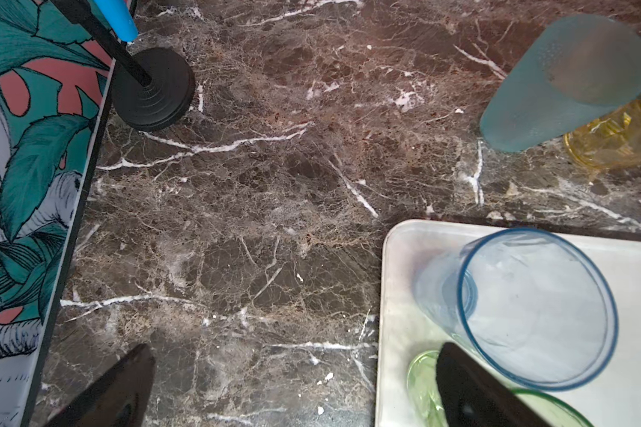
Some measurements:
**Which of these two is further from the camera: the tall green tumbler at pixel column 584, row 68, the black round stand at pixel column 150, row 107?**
the black round stand

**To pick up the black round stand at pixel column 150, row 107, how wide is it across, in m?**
about 0.112 m

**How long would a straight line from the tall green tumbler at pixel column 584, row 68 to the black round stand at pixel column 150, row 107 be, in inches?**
about 17.2 in

